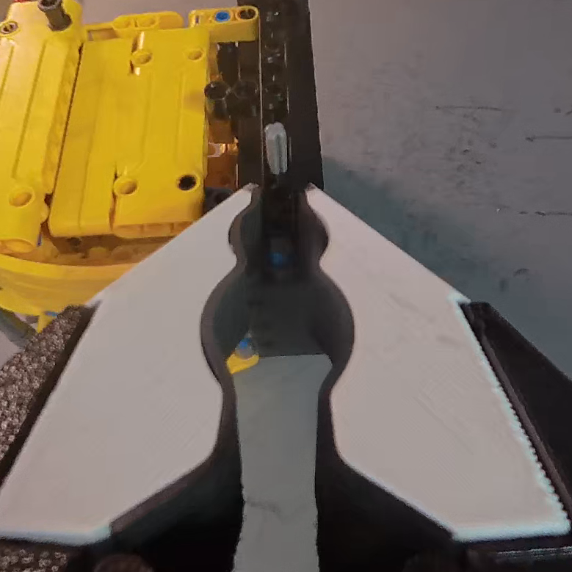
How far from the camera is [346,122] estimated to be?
261mm

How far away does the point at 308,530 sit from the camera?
188 millimetres

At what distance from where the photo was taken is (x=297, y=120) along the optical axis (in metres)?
0.154

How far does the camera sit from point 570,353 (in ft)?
0.647

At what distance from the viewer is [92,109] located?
0.554 feet

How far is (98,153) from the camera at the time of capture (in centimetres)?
16.2

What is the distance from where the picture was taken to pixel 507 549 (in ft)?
0.211

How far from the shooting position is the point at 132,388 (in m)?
0.082
